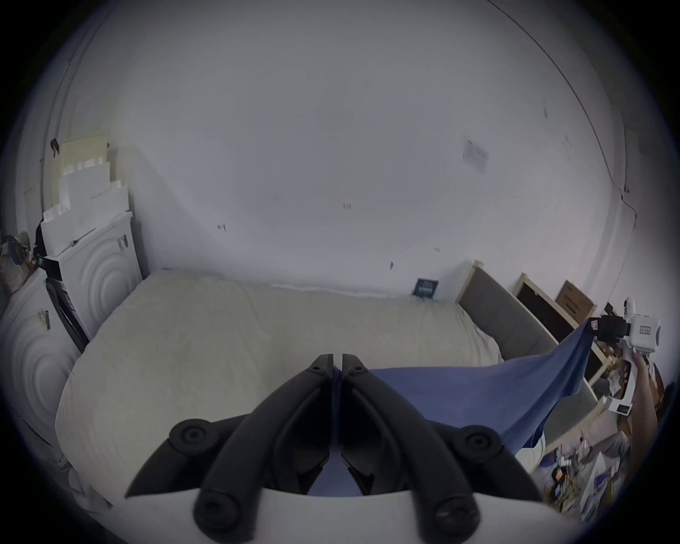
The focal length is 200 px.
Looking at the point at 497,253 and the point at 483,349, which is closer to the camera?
the point at 483,349

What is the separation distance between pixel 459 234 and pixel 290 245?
103.5 centimetres

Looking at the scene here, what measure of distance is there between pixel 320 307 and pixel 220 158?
896 millimetres

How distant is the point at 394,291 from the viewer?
1260 mm

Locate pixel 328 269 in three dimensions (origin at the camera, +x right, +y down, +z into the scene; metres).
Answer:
(-0.068, -0.018, 1.123)

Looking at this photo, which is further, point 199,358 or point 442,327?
point 442,327

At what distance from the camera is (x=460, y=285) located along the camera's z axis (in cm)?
127.5

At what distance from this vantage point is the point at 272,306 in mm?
881

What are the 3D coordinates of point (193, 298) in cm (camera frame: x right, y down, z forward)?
(-68.4, 11.7, 77.1)

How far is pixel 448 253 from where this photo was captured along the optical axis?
3.879 feet

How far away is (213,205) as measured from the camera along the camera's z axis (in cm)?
86.0

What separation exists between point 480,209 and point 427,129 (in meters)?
0.621

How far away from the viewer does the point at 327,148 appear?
81.9 centimetres

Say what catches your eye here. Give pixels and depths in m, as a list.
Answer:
- cream sheet (239, 338): 0.673 m

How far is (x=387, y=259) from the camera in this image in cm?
114.3

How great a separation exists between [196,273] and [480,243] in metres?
1.811

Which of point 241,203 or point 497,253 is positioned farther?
point 497,253

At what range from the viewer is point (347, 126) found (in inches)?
30.54
